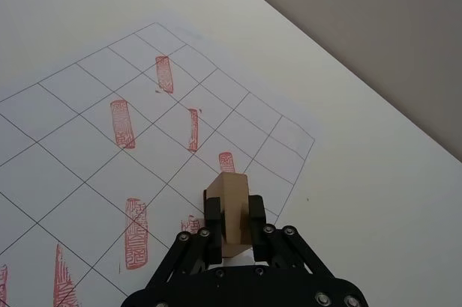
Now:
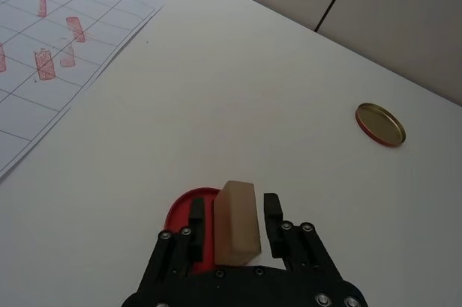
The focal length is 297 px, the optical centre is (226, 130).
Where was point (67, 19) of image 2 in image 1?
[219, 156]
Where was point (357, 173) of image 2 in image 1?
out of view
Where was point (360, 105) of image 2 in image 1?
out of view
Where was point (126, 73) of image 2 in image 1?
hidden
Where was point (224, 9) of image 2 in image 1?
[387, 141]
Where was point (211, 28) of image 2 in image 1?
[377, 179]
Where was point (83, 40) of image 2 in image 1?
hidden
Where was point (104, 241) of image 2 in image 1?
out of view
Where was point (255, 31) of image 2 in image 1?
[424, 184]
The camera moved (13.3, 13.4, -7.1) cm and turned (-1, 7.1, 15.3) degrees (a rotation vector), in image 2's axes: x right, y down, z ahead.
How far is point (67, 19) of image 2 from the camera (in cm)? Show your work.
In image 1: (219, 156)
Lens distortion: small
Corrected for the turn = (219, 156) rotated by (1, -7.1, -15.3) degrees = (189, 157)
Shift in y = 157 − 19 = 138 px
Pixels from centre = 157 − 130 = 27 px
Depth = (focal length × move down − pixels from centre × move ahead) ÷ shift = (297 × 13.4 − 27 × (-7.1)) ÷ 138 = (3979.8 − (-191.7)) ÷ 138 = 4171.5 ÷ 138 = 30.2 cm
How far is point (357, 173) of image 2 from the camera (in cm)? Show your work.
In image 1: out of view, so can't triangulate
Estimated depth ≈ 29.2 cm
